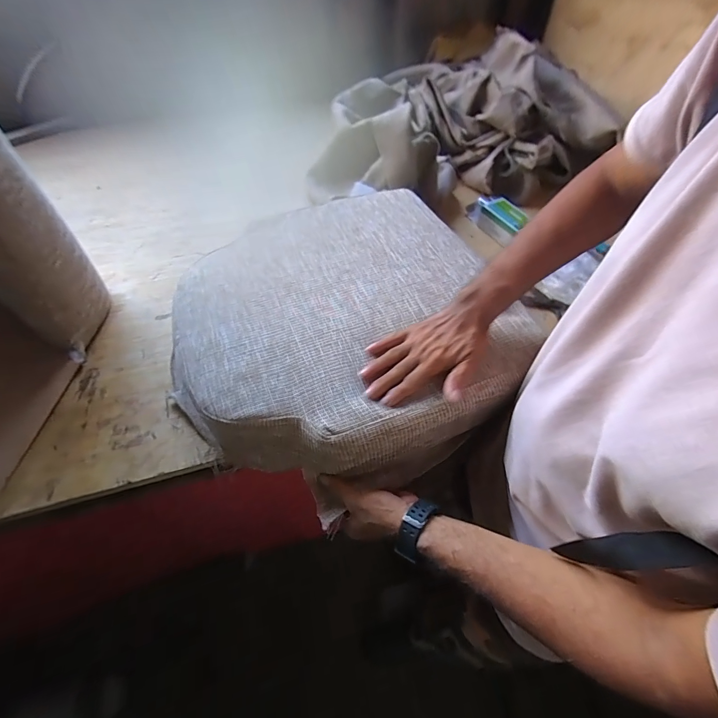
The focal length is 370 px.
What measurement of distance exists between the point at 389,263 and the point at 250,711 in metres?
1.212

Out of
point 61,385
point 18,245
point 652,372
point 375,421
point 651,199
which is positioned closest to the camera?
point 652,372

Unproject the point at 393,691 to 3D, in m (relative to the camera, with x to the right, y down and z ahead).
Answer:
(0.097, 0.919, 1.014)

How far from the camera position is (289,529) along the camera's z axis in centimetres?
106.7

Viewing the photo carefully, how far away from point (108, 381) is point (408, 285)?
0.519m

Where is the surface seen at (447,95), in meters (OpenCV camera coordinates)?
(0.236, -0.698, 0.956)

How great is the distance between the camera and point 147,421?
1.875 feet

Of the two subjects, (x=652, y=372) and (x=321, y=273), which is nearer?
(x=652, y=372)

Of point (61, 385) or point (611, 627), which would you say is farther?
point (61, 385)

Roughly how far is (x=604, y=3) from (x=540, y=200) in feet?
1.891

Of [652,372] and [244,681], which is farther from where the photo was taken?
[244,681]

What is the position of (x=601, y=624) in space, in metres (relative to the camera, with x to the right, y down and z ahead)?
(0.186, 0.203, 0.276)

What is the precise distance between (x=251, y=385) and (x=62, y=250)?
400 millimetres

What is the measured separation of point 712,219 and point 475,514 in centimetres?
45.8

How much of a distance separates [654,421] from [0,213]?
29.18 inches

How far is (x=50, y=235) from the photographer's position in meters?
0.559

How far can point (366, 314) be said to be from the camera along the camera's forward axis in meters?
0.539

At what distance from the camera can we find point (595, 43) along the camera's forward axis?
973 mm

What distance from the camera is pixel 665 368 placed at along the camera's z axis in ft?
0.719

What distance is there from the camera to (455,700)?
100.5cm

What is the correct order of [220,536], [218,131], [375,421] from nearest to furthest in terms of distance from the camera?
1. [375,421]
2. [220,536]
3. [218,131]

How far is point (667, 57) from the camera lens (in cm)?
80.6

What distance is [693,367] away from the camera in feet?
0.653
